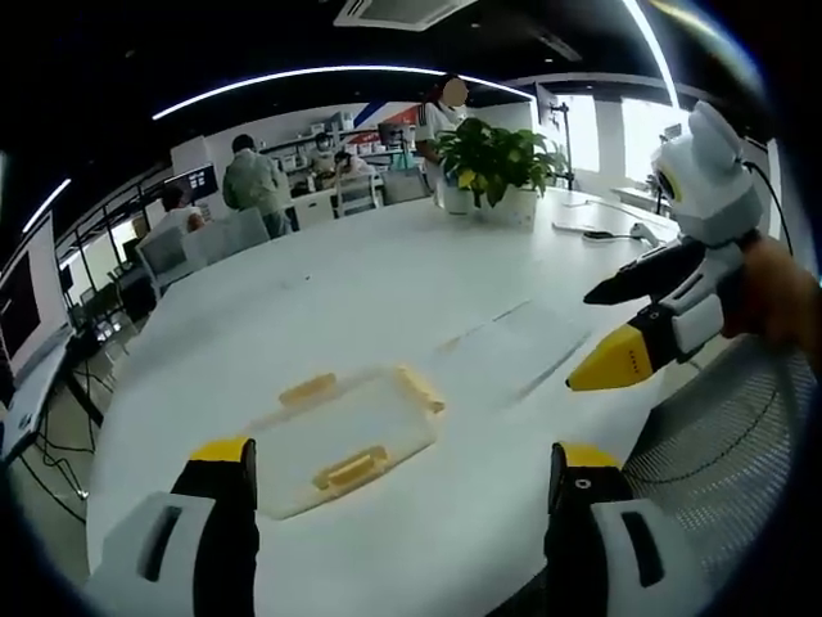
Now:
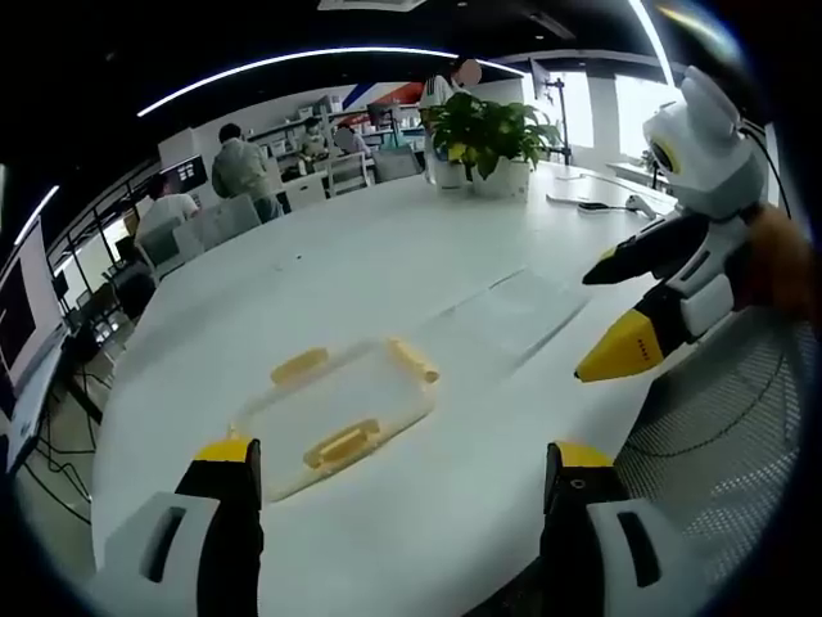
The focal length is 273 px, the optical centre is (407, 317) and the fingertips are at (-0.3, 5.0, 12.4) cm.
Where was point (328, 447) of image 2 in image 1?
[336, 472]
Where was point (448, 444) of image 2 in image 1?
[452, 471]
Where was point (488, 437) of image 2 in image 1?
[490, 465]
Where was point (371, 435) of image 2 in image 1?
[379, 461]
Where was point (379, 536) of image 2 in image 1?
[383, 555]
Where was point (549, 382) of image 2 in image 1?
[549, 413]
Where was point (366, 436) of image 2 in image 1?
[374, 462]
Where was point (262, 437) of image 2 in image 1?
[262, 445]
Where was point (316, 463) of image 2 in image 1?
[324, 485]
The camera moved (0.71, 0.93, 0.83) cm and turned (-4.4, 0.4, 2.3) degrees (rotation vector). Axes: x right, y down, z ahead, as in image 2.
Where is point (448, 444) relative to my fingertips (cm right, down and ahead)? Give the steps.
Match in image 1: (452, 471)
Lens distortion: too large to triangulate
Depth ≈ 18.7 cm
Right of the camera ≈ 3.1 cm
Down from the camera ≈ 9.5 cm
Offset = (right, down, depth) − fingertips = (3.1, 9.5, 18.7) − (-0.3, 5.0, 12.4) = (3.4, 4.5, 6.3) cm
If I closed now, would that point be between the fingertips? no
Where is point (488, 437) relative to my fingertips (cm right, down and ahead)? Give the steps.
Match in image 1: (490, 465)
Lens distortion: too large to triangulate
Depth ≈ 18.5 cm
Right of the camera ≈ 6.1 cm
Down from the camera ≈ 9.1 cm
Offset = (right, down, depth) − fingertips = (6.1, 9.1, 18.5) − (-0.3, 5.0, 12.4) = (6.4, 4.1, 6.1) cm
If I closed now, would that point be between the fingertips? no
